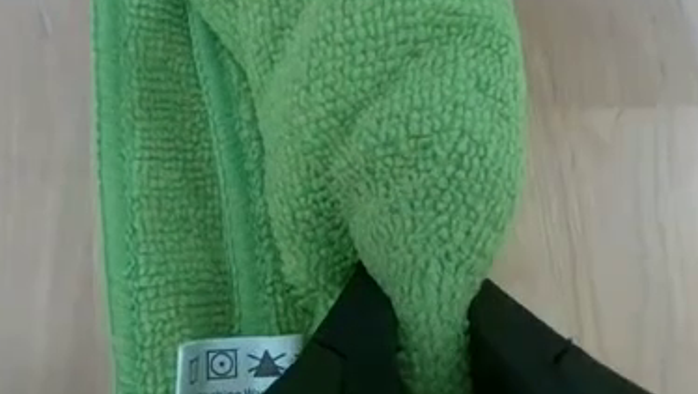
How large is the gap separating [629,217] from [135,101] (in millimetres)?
115

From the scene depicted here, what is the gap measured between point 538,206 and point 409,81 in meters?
0.053

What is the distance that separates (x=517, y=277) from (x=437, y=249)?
48 millimetres

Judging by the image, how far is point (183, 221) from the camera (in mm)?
121

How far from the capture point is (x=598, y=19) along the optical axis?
0.153 m

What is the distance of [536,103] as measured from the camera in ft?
0.472

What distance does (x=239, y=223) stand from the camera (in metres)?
0.122

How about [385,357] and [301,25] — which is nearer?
[385,357]

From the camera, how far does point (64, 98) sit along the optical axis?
0.404 ft

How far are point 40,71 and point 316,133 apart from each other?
2.35 inches

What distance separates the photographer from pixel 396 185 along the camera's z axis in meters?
0.099

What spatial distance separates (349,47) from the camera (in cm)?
10.8

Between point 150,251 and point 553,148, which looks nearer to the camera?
point 150,251

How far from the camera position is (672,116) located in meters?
0.151

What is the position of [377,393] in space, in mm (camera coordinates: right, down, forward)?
(3, 21, 63)

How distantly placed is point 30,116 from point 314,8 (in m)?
0.060

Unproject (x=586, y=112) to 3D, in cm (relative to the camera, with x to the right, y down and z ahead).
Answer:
(5.8, -2.1, 14.6)

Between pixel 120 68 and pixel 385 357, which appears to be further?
pixel 120 68

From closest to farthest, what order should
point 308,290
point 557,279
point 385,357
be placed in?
point 385,357 → point 308,290 → point 557,279

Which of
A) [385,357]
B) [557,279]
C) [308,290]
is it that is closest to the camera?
[385,357]

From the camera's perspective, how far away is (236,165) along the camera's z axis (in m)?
0.125

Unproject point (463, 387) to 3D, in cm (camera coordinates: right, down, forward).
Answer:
(1.5, 2.5, 7.9)

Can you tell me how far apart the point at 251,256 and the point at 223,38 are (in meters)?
0.047
